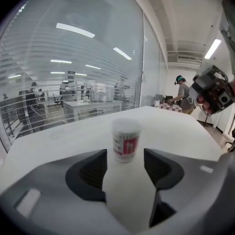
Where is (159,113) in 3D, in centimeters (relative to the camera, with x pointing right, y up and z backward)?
(36.6, 3.4, -54.6)

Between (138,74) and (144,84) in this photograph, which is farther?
(144,84)

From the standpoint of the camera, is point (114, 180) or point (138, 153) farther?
point (138, 153)

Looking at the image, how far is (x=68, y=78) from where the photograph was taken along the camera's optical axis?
25.3 cm

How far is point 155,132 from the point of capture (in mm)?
258

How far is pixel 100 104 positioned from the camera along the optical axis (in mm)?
419

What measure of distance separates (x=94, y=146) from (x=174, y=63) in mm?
3951

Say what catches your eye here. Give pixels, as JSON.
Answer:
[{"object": "pink label", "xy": [125, 140]}]

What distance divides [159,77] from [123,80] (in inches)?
52.61

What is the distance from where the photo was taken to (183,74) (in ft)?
6.641

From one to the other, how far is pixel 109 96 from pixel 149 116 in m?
0.309

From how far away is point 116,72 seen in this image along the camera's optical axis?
0.438 meters

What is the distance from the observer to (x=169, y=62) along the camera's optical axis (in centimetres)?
205.8

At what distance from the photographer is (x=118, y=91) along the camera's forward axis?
49.9cm

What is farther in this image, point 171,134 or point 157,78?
point 157,78

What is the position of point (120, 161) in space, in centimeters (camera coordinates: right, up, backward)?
(0.6, -10.4, -14.7)

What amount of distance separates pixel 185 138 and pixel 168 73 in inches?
149.07

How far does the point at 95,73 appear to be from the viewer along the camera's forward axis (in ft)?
1.103
